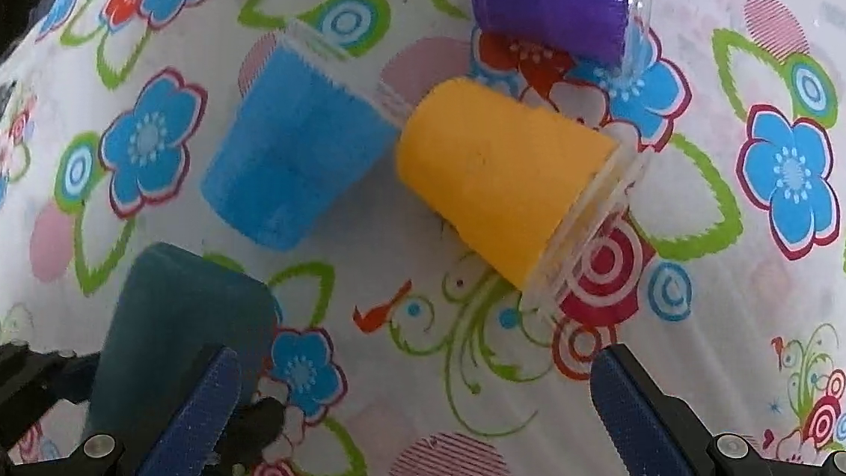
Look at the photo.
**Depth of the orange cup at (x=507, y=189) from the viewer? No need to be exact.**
6 in.

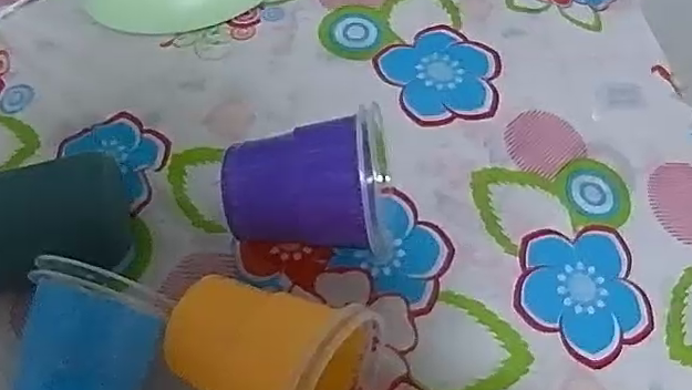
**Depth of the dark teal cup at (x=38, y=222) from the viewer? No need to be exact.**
13 in.

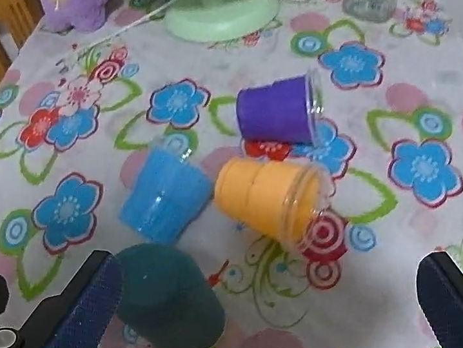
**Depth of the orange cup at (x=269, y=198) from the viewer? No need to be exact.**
12 in.

